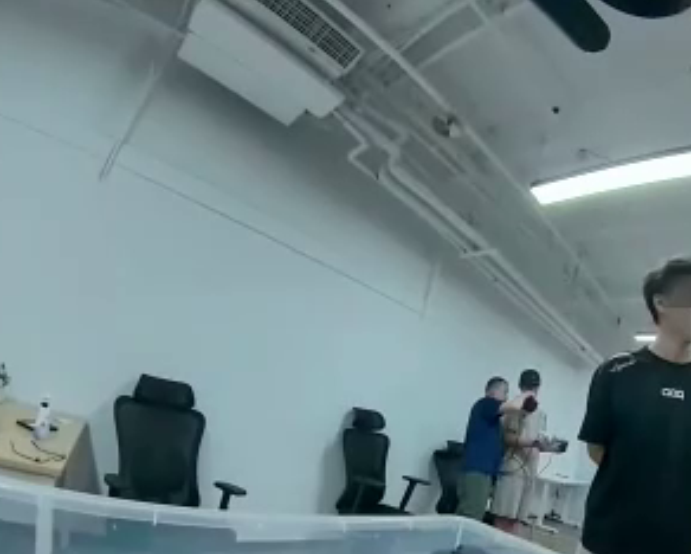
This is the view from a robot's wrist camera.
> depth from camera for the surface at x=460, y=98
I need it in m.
It's 2.79 meters away.
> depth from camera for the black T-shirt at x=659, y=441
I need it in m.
It's 0.59 meters away.
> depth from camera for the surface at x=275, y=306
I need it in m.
It's 2.57 meters away.
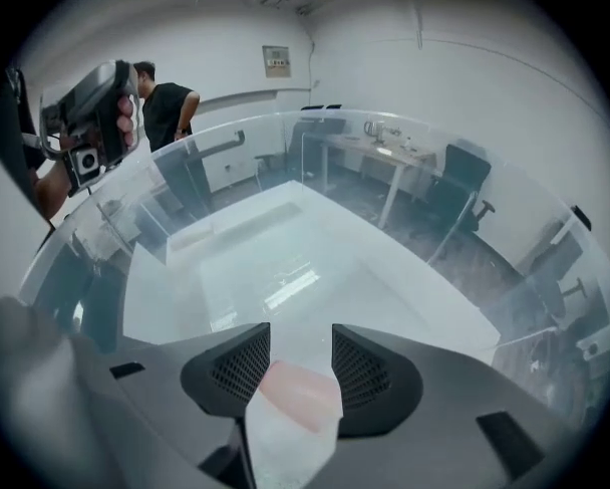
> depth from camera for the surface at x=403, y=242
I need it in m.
It's 0.37 meters away.
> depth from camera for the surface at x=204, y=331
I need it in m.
It's 0.25 meters away.
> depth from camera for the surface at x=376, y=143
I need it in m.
It's 0.23 meters away.
